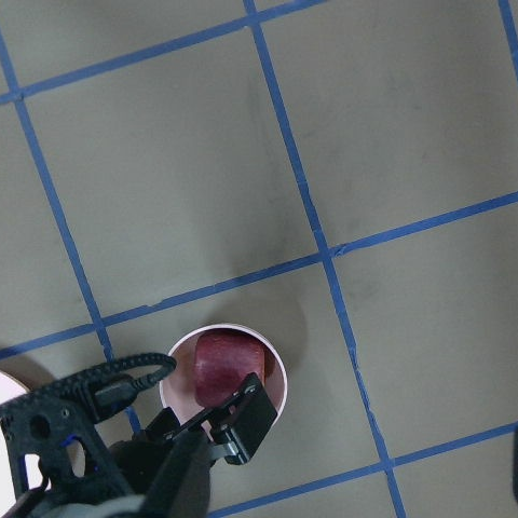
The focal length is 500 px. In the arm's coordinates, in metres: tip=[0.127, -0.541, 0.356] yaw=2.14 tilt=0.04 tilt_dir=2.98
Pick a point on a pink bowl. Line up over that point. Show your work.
Pink bowl: at (178, 387)
Spot straight below the gripper: (327, 290)
Error right in the image ≈ -0.149 m
Error up in the image ≈ -0.088 m
Image right, in the arm's axes = (cos(yaw), sin(yaw)) = (cos(2.14), sin(2.14)) = (-0.539, 0.842)
Image up, in the arm's axes = (-sin(yaw), cos(yaw)) = (-0.842, -0.539)
Move = error right × image right + error up × image up = -0.149 × (-0.539, 0.842) + (-0.088) × (-0.842, -0.539) = (0.154, -0.078) m
Target = tip + move = (0.127, -0.541) + (0.154, -0.078) = (0.281, -0.619) m
Distance to move = √(0.154² + (-0.078)²) = 0.173 m
Lined up before moving (within 0.02 m)? 0.173 ≥ 0.02, so no
